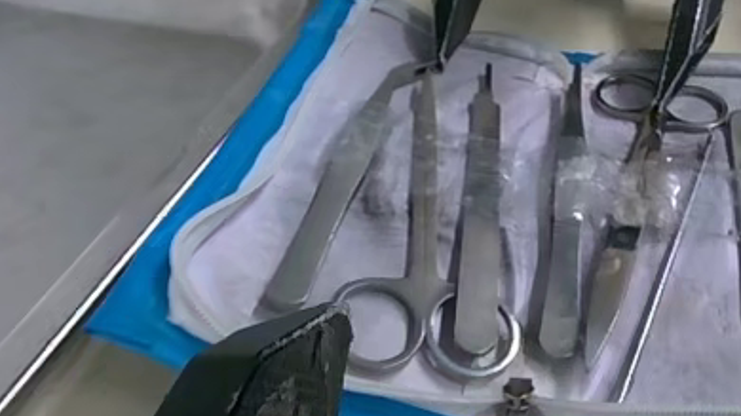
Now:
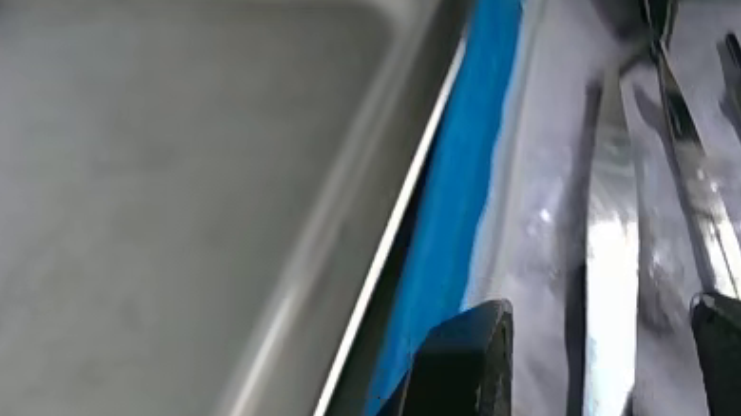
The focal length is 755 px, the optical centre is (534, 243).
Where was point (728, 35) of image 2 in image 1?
[486, 66]
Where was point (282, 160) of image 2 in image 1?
[164, 127]
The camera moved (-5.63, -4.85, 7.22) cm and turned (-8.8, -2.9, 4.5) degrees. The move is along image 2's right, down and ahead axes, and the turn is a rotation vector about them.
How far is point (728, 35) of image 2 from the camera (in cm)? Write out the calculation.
In image 1: (486, 66)
Lens distortion: small
With the camera's turn undone = (486, 66) rotated by (8.8, 2.9, -4.5) degrees = (504, -58)
Parallax in x = 504 - 728 = -224 px
Pixels from centre = 504 - 534 = -30 px
Depth = (focal length × move right - pixels from centre × move ahead) / parallax = (755 × (-5.63) - (-30) × 7.22) / (-224) = (-4250.65 - (-216.6)) / (-224) = -4034.05 / (-224) = 18.0 cm
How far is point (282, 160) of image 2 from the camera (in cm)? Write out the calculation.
In image 1: (164, 127)
Lens distortion: small
With the camera's turn undone = (164, 127) rotated by (8.8, 2.9, -4.5) degrees = (187, 38)
Parallax in y = 38 - 160 = -122 px
Pixels from centre = 38 - 243 = -205 px
Depth = (focal length × move down - pixels from centre × move ahead) / parallax = (755 × (-4.85) - (-205) × 7.22) / (-122) = (-3661.75 - (-1480.1)) / (-122) = -2181.65 / (-122) = 17.9 cm
